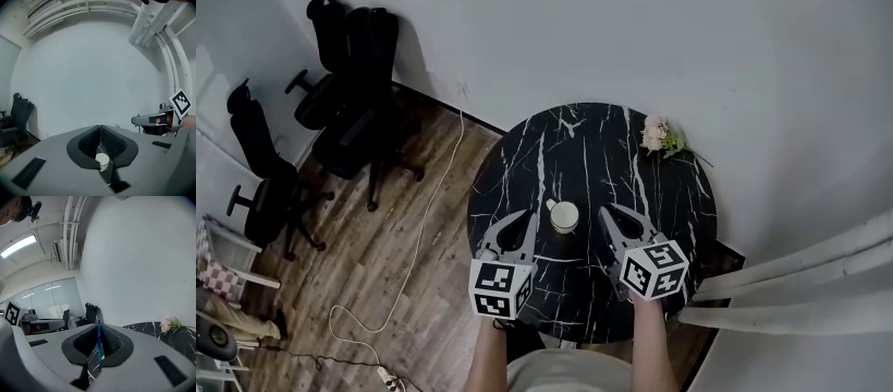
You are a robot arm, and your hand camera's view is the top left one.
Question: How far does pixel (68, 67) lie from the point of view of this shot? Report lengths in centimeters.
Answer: 75.3 cm

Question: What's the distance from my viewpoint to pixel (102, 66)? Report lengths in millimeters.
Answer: 725 mm

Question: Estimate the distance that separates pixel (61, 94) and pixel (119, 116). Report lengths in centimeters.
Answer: 87.1 cm

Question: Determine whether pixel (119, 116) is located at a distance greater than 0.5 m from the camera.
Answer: yes

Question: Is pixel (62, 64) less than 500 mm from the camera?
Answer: no

